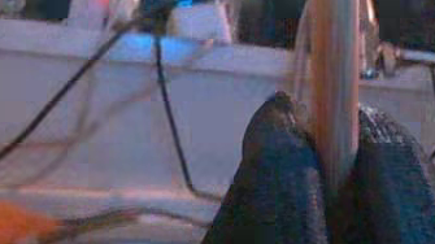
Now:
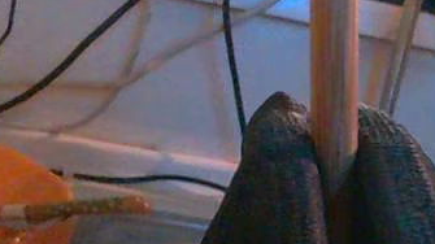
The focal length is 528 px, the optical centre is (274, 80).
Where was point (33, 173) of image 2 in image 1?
[19, 218]
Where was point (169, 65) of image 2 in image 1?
[113, 118]
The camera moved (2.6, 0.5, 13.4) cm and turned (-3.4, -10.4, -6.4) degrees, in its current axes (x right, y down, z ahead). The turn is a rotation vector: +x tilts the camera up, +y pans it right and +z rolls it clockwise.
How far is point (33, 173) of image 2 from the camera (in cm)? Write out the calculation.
In image 1: (19, 218)
Lens distortion: small
Without the rotation = (19, 218) rotated by (3.4, 10.4, 6.4) degrees = (120, 155)
Parallax in x = 120 - 33 = 87 px
Pixels from centre = 120 - 274 = -154 px
Depth = (focal length * move right - pixels from centre * move ahead) / parallax = (528 * 2.6 - (-154) * 13.4) / 87 = (1372.8 - (-2063.6)) / 87 = 3436.4 / 87 = 39.5 cm
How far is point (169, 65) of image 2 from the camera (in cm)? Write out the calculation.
In image 1: (113, 118)
Lens distortion: small
Without the rotation = (113, 118) rotated by (3.4, 10.4, 6.4) degrees = (212, 74)
Parallax in x = 212 - 169 = 43 px
Pixels from centre = 212 - 274 = -62 px
Depth = (focal length * move right - pixels from centre * move ahead) / parallax = (528 * 2.6 - (-62) * 13.4) / 43 = (1372.8 - (-830.8)) / 43 = 2203.6 / 43 = 51.2 cm
